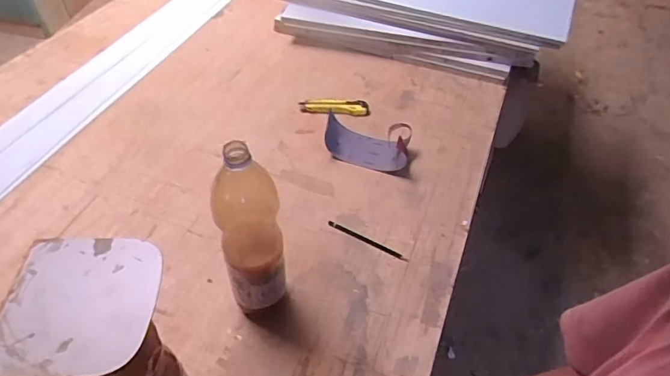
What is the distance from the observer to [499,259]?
1893mm

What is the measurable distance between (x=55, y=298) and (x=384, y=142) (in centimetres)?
74.3

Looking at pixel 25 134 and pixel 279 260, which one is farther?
pixel 25 134

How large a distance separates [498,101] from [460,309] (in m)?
0.939

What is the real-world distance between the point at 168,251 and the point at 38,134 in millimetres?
482

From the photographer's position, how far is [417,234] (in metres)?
0.870

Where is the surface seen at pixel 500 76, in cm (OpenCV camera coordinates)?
(41.5, -28.0, 117.2)

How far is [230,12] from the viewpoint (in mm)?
1431

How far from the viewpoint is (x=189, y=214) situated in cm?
89.8

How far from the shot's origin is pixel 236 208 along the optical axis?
1.929 feet

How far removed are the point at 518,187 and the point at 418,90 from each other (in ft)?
3.509

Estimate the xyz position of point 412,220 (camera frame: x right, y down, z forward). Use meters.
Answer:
(0.149, 0.063, 0.891)

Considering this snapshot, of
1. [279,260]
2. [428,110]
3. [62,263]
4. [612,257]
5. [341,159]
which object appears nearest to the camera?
[62,263]

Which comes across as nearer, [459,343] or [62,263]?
[62,263]

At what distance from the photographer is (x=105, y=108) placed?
1142 mm

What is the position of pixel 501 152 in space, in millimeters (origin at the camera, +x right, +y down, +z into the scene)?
(739, -159, 2073)

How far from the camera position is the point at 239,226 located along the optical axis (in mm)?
605

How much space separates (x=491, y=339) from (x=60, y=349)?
4.912ft

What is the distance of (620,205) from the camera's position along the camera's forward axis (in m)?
2.020

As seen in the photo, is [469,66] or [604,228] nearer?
[469,66]

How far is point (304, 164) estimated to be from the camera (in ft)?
3.269

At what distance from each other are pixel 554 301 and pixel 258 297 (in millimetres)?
1460

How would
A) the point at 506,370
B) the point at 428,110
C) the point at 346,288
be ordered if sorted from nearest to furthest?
1. the point at 346,288
2. the point at 428,110
3. the point at 506,370
